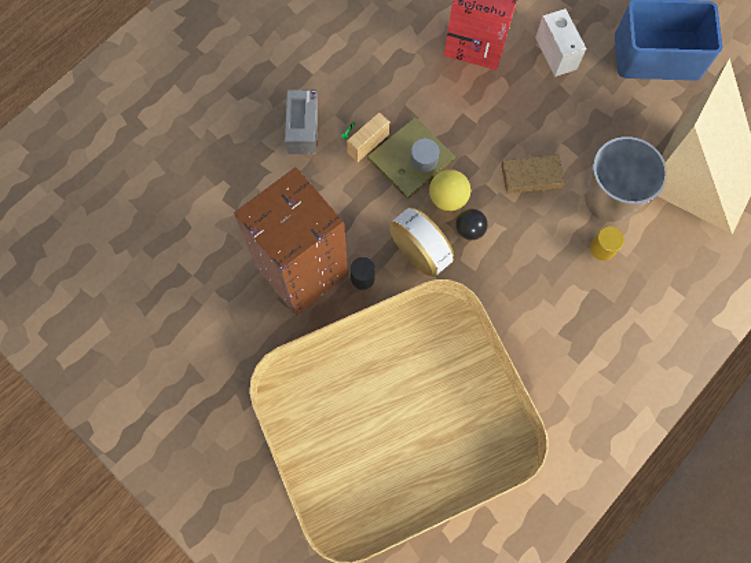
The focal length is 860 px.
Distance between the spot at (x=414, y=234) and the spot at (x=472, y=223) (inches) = 3.6 inches
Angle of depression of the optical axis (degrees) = 74°
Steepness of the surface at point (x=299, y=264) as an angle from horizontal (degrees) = 89°
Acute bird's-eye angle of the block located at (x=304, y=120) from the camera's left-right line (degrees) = 90°
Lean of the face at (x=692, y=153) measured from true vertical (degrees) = 0°
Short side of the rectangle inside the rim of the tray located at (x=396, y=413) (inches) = 9.7 inches
